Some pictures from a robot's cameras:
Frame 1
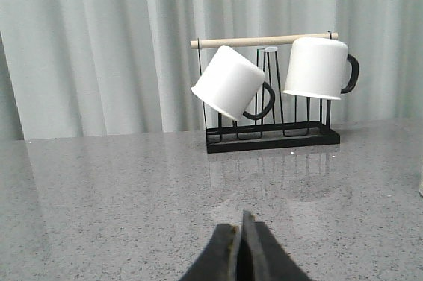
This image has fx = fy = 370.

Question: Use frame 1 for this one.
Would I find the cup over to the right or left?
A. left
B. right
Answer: B

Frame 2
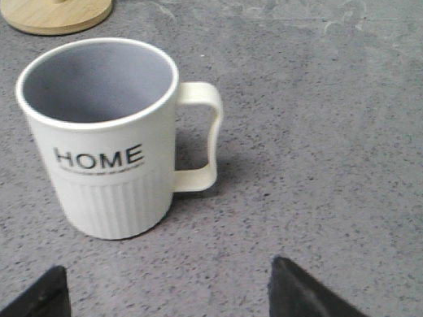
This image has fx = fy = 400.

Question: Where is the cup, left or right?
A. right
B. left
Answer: B

